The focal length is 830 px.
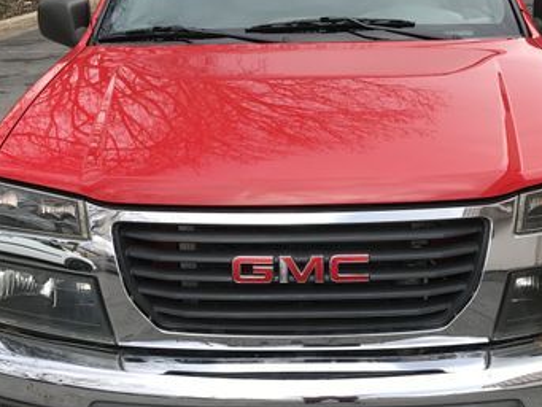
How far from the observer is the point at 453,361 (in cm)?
205

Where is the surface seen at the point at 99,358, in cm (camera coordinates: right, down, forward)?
(-44, 40, 214)

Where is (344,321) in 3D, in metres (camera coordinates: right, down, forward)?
(0.19, 0.30, 2.09)

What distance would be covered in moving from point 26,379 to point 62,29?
2.06 metres

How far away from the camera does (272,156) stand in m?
2.14

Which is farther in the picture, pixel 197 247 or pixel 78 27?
pixel 78 27

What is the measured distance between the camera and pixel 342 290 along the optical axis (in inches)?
81.1

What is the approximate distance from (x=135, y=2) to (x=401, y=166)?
1.83m

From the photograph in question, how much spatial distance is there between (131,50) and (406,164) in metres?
1.41

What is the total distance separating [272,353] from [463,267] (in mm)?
526

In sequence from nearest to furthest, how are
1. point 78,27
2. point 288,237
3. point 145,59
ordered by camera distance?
point 288,237 → point 145,59 → point 78,27

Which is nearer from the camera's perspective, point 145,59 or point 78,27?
point 145,59

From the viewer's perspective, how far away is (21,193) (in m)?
2.22

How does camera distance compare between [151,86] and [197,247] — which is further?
[151,86]

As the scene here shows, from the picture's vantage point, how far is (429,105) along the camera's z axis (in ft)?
7.88

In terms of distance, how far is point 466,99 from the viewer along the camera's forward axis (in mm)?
2435

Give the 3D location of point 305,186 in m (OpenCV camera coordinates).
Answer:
(0.09, -0.04, 2.03)

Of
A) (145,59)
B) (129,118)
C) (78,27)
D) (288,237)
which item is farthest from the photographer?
(78,27)

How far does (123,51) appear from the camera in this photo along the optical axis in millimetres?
3094

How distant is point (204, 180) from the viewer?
6.80ft

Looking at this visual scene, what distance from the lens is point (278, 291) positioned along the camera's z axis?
2.07m

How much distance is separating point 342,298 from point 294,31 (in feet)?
4.70

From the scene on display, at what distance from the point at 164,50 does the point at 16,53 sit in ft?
36.2
